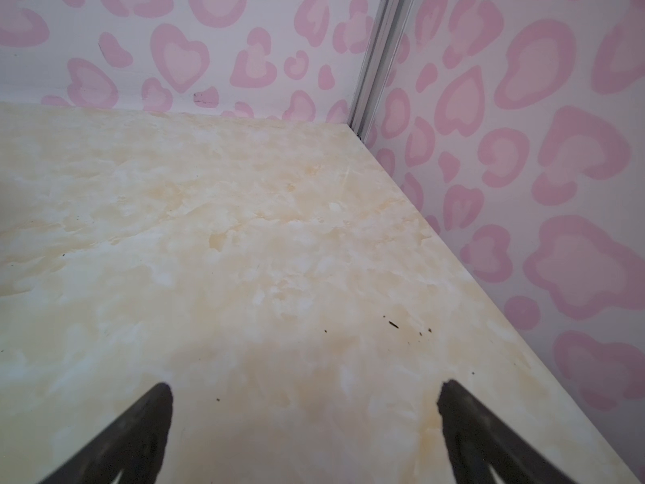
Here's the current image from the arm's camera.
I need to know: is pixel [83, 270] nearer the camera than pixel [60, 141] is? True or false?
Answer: True.
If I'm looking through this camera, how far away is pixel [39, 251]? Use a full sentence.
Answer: The camera is separated from pixel [39, 251] by 18.6 centimeters.
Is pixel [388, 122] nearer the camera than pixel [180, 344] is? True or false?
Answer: False.
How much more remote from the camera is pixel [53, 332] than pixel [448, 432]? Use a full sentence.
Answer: The offset in depth of pixel [53, 332] relative to pixel [448, 432] is 6.3 centimeters.
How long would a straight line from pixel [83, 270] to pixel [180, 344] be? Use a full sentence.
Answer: Pixel [83, 270] and pixel [180, 344] sit about 9.4 centimeters from each other.
